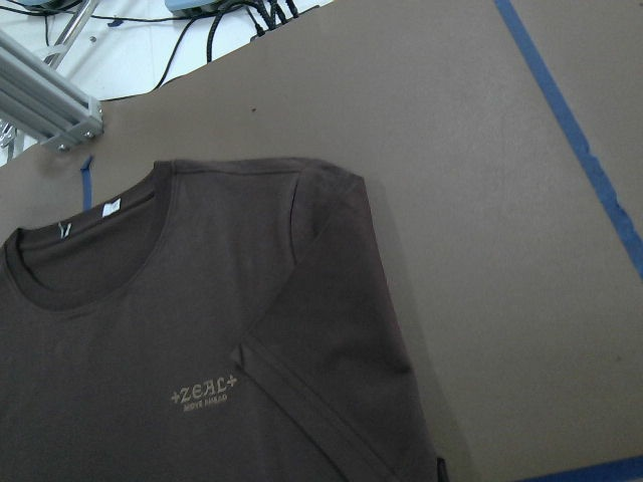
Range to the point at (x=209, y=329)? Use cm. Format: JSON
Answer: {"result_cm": 34.9}
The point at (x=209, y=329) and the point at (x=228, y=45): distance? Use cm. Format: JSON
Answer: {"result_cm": 41.1}
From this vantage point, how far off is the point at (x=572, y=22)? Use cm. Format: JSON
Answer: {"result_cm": 32.9}
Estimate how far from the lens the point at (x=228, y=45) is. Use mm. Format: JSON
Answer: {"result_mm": 604}
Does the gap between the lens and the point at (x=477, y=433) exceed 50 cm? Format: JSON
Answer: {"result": false}
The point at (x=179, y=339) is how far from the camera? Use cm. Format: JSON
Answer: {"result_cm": 35.5}
